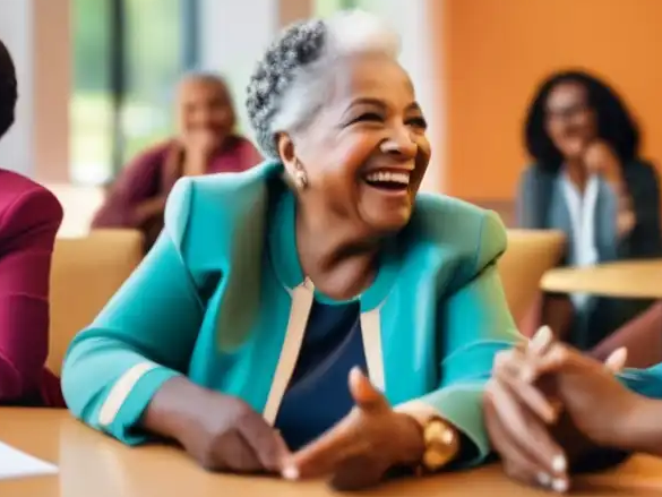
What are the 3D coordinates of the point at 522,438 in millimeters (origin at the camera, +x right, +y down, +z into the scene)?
(184, 183, 1428)

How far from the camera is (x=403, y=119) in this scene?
73.7 inches

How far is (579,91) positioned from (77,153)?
235cm

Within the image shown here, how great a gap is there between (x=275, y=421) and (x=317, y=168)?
322mm

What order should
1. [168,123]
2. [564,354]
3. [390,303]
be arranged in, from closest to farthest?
[564,354], [390,303], [168,123]

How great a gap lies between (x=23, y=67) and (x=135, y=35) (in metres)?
1.36

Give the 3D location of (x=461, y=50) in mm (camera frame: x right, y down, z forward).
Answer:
(811, -1236, 9203)

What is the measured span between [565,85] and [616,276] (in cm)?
115

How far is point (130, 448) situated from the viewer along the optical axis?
5.29 feet

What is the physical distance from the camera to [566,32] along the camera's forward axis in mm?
8832

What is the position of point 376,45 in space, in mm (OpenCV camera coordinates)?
(58, -262, 1910)

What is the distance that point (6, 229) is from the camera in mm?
2242

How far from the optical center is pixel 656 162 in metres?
8.50

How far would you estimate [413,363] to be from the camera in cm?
181

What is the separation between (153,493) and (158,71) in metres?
6.28

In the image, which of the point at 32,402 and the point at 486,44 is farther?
the point at 486,44

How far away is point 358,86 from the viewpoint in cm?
187

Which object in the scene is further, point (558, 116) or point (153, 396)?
point (558, 116)

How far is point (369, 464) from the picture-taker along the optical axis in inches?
55.4

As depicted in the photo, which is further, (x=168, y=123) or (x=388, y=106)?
(x=168, y=123)

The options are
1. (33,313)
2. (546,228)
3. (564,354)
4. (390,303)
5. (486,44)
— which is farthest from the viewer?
(486,44)

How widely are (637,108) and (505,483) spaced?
742 cm

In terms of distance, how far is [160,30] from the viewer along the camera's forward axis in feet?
25.1
